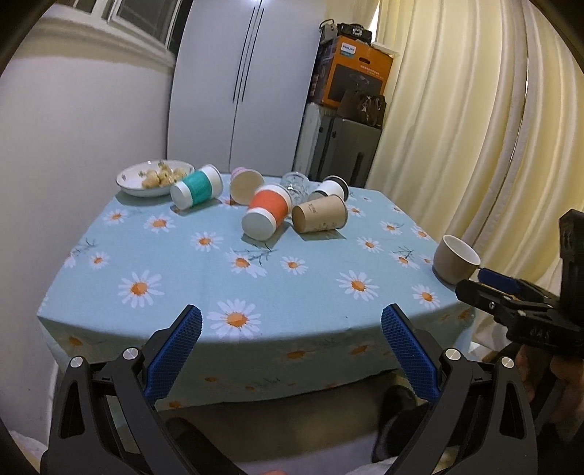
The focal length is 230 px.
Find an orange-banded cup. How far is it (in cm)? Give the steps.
Position in the image: (270, 205)
Endpoints: (251, 200), (281, 223)
Apparent size = √((281 - 251)² + (223 - 200)²) = 38 px
True size ≈ 6.3 cm
Distance from the camera = focal length · true size / apparent size = 230 · 6.3 / 38 = 38.1 cm
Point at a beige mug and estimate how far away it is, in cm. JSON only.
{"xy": [457, 259], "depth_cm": 33.6}
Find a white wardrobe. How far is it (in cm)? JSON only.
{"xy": [246, 55], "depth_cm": 114.4}
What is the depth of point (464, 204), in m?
0.790
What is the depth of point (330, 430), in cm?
45.0
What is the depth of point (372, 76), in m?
1.156
